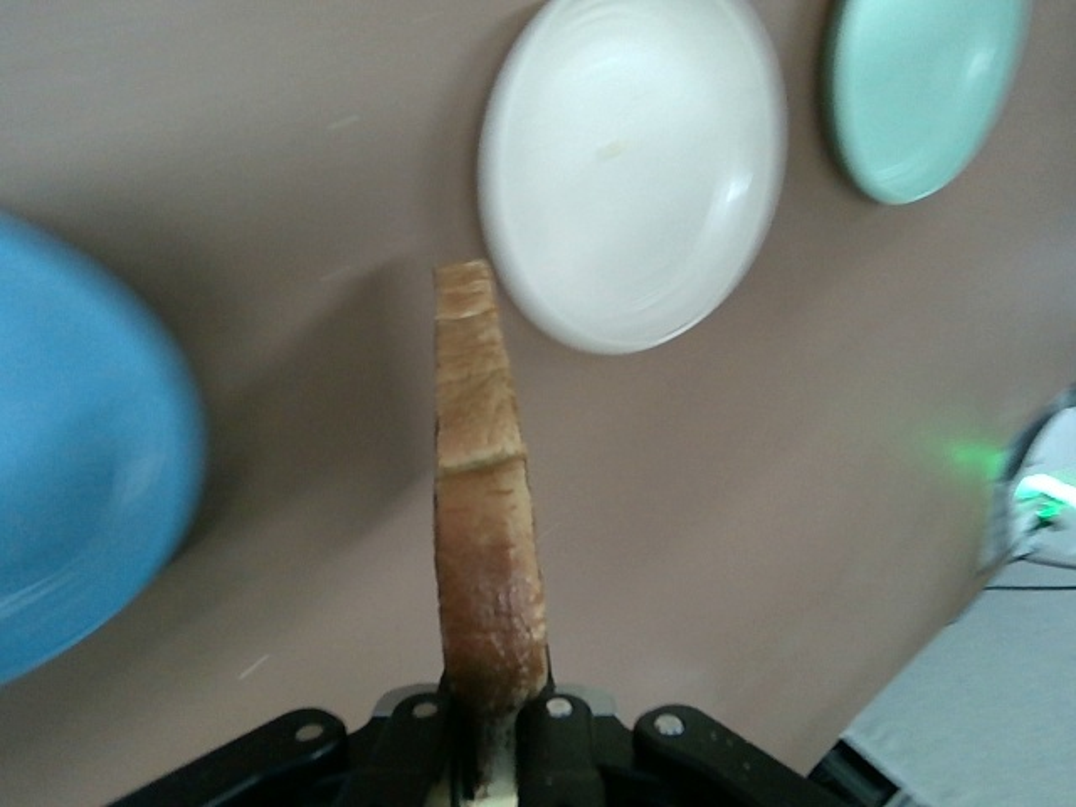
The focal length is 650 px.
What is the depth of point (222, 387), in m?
0.300
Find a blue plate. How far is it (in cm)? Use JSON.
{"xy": [78, 488], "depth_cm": 27.4}
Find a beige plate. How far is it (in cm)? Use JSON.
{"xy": [631, 167], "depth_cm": 36.7}
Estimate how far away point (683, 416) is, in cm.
47.4
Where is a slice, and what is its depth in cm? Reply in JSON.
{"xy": [483, 505], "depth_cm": 11.8}
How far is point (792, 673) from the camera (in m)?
0.714
